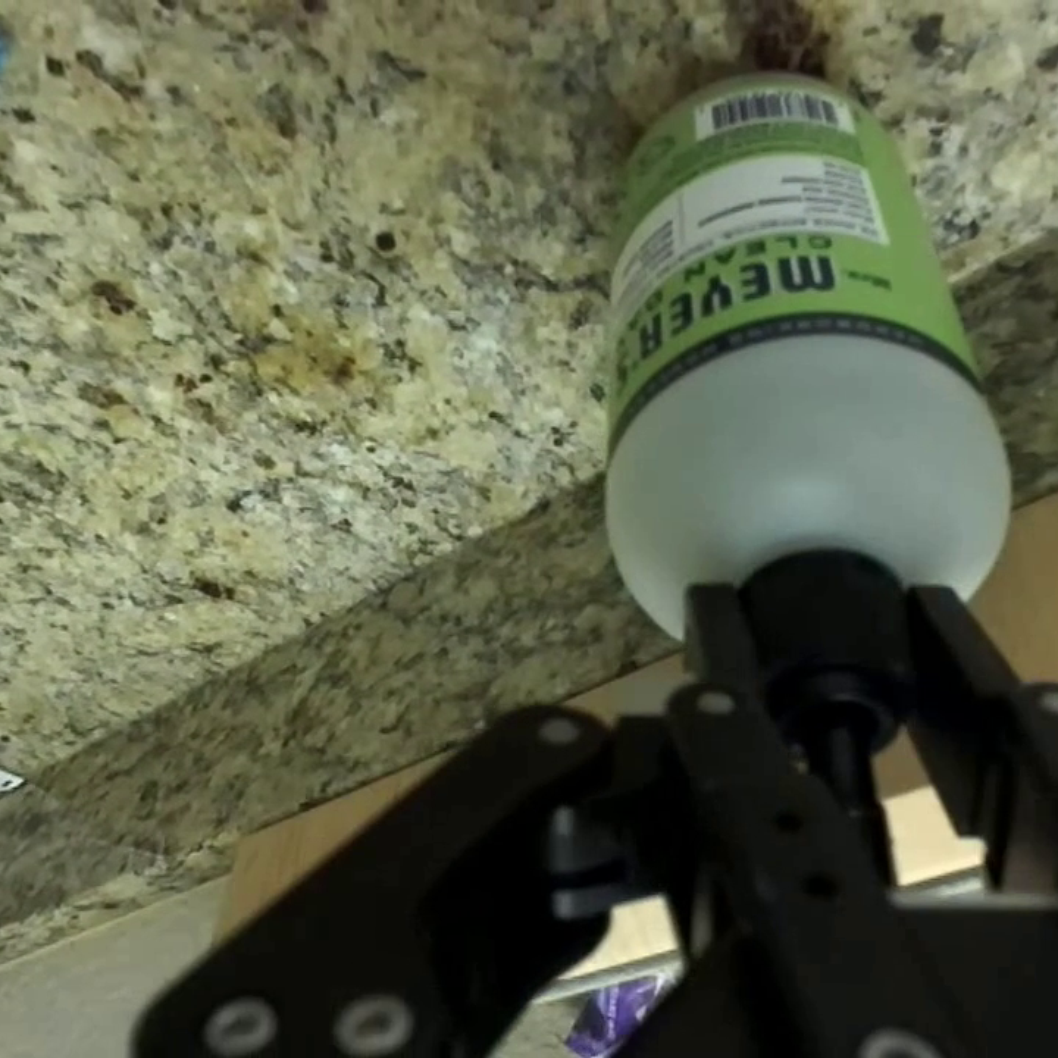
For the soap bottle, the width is 6 centimetres.
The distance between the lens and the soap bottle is 16 centimetres.
